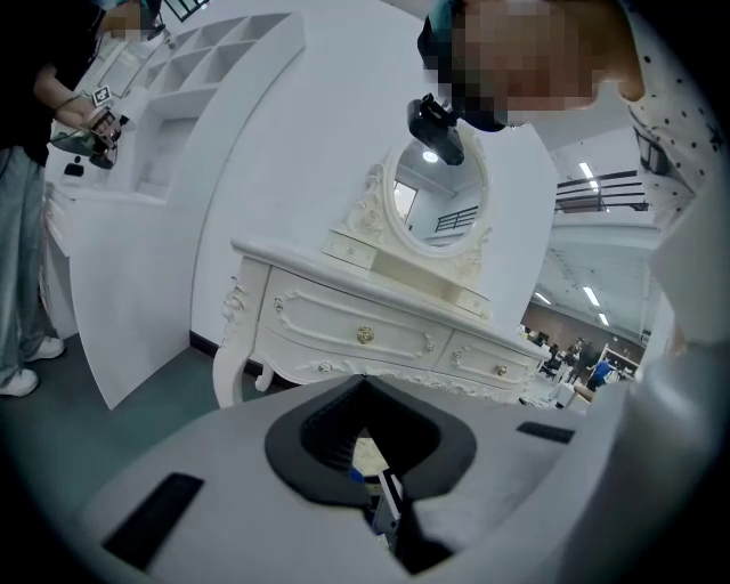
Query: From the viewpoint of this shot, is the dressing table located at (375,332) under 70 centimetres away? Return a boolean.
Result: True
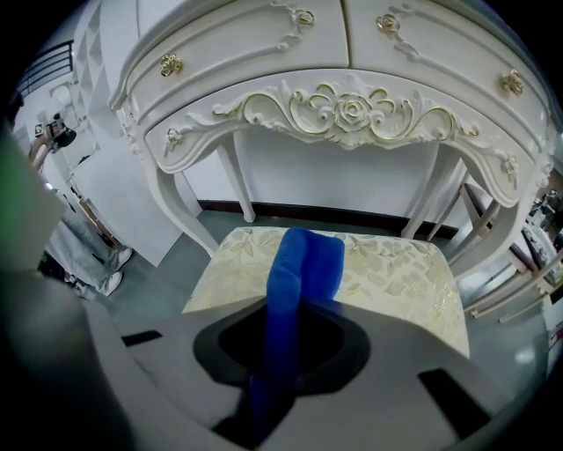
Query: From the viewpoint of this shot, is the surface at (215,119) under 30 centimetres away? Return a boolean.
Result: True
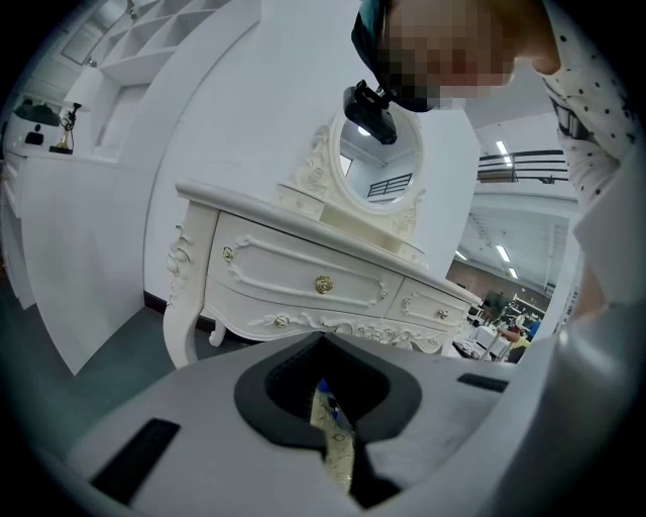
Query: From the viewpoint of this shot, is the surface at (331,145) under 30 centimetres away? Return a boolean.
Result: False
